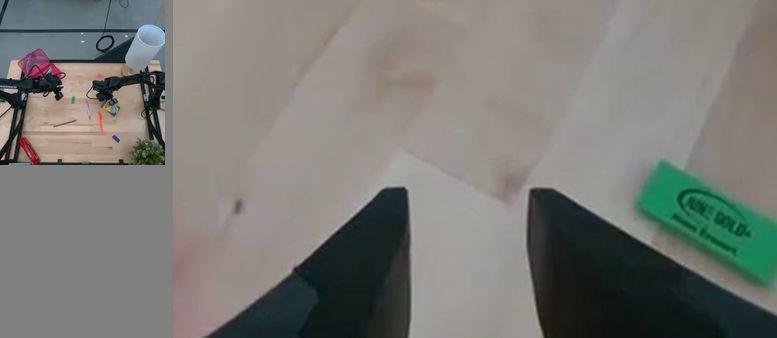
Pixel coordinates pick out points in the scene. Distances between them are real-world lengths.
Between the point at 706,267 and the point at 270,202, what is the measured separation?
15.1 cm

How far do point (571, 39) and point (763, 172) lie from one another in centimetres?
8.2

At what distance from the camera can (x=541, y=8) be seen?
0.855 ft

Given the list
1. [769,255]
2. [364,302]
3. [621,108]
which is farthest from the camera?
[621,108]

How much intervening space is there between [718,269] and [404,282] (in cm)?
16.5

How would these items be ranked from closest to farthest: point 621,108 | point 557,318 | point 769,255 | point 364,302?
point 364,302 → point 557,318 → point 769,255 → point 621,108

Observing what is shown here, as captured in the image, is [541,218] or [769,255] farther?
[769,255]

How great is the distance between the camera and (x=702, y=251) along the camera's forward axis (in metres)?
0.231

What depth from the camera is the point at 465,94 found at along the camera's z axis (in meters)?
0.249

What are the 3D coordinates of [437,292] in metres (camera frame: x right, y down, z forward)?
(-0.013, 0.041, 0.227)

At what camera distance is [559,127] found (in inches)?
9.65

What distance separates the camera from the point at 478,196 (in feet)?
0.778

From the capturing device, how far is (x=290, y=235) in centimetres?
23.2

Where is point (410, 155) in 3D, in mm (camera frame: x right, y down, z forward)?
(-24, -5, 241)

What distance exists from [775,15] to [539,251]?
8.05 inches

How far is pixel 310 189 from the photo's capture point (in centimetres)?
23.7

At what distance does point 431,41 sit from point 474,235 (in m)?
0.078

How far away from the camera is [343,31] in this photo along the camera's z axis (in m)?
0.258

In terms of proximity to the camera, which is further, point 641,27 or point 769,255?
point 641,27

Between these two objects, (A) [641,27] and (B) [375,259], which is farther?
(A) [641,27]

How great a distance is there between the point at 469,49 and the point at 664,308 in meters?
0.196

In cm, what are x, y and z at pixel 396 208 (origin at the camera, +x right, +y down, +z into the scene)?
(-1.2, 0.6, 9.8)

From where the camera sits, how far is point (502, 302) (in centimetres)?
22.6
